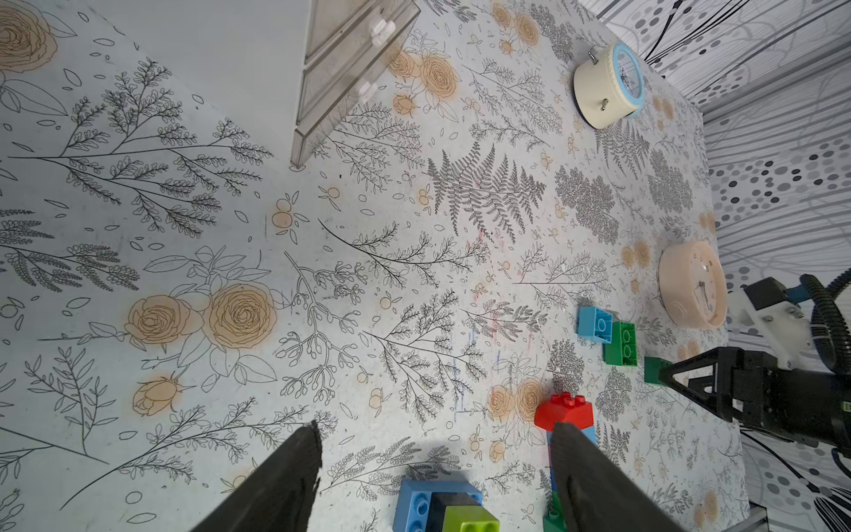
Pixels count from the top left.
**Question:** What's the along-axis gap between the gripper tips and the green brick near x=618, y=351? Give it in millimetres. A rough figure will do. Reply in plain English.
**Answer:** Close to 205mm.

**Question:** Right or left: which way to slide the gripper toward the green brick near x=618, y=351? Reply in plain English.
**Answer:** Right, judging by the image.

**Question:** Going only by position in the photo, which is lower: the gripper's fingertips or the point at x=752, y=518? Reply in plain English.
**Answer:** In the photo, the point at x=752, y=518 appears lower than the gripper's fingertips.

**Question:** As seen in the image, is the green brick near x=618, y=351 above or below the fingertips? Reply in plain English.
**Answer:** In the image, the green brick near x=618, y=351 is above the fingertips.

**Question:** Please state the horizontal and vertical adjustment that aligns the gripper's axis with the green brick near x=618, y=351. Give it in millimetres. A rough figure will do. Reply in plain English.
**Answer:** Move 218mm to the right and 149mm down.

